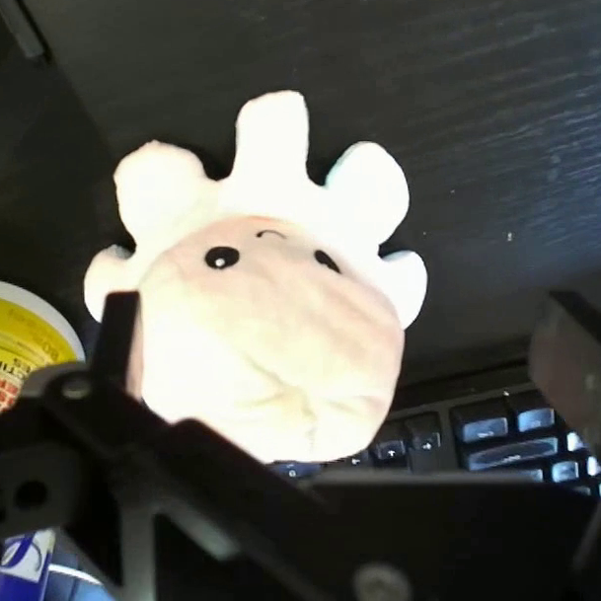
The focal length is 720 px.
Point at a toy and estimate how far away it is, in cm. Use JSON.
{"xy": [270, 335], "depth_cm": 25.5}
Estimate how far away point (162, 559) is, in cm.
10.0
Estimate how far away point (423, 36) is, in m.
0.314
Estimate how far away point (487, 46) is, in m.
0.316
